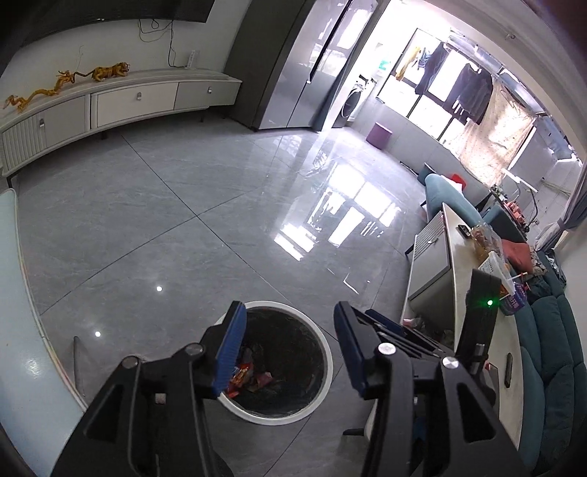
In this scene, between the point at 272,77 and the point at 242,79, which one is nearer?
the point at 272,77

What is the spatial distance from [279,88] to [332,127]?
5.237ft

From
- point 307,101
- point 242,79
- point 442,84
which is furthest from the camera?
point 442,84

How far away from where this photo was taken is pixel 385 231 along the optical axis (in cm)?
143.4

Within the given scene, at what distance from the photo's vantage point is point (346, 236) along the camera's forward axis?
120.8cm

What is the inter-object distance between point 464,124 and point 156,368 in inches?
161.47

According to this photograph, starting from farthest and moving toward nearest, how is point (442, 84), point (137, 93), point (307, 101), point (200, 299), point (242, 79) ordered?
point (442, 84), point (307, 101), point (242, 79), point (137, 93), point (200, 299)

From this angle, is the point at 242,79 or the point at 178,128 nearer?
the point at 178,128

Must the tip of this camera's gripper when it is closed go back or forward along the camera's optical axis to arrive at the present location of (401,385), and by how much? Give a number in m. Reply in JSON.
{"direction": "back", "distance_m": 0.074}

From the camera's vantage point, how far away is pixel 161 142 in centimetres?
114.9

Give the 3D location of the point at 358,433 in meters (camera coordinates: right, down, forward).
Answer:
(0.210, 0.570, 0.490)

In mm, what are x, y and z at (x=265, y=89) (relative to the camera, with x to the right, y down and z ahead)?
(-189, -1214, 1416)

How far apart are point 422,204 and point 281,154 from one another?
5.557ft

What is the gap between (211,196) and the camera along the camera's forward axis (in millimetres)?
1001

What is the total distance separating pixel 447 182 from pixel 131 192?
2.558 metres

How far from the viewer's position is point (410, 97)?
8.630 feet

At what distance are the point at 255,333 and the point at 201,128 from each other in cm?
154.6

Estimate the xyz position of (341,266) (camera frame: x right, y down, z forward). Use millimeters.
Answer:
(235, 89, 1029)

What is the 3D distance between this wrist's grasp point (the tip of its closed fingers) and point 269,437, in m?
0.602

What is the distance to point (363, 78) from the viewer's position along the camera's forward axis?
7.575 feet

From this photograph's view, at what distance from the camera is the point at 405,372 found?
2.41 inches

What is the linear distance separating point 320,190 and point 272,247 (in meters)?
0.669

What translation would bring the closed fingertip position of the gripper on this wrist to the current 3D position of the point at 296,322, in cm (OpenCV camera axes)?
(1.4, 12.7, 33.6)

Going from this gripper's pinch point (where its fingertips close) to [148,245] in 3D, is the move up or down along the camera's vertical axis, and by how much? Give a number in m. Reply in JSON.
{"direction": "up", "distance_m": 0.041}

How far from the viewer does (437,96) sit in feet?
7.787

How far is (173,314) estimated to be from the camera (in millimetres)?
602
